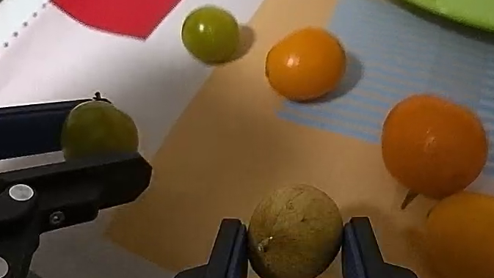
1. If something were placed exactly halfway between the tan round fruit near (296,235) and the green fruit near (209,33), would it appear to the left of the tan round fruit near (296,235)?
yes
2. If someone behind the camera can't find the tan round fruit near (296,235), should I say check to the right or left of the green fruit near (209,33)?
right
